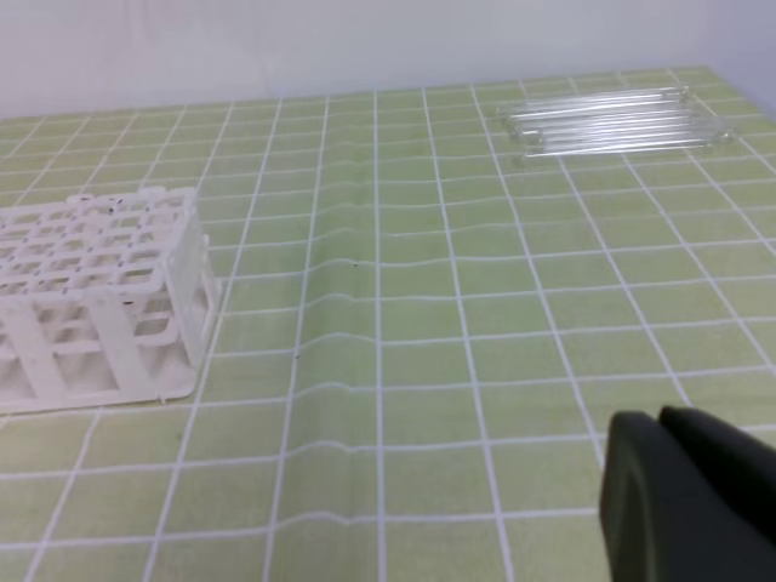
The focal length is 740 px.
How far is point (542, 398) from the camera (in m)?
0.35
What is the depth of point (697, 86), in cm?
68.4
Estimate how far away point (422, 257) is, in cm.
46.8
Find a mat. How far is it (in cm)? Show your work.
Pixel: (606, 121)
Edges: (509, 132), (714, 113)
Span in the image = √((714 - 509)² + (132 - 113)²) = 206 px
Physical span ≈ 17.3 cm
Depth = focal length · physical span / span in the image = 740 · 17.3 / 206 = 62.1 cm
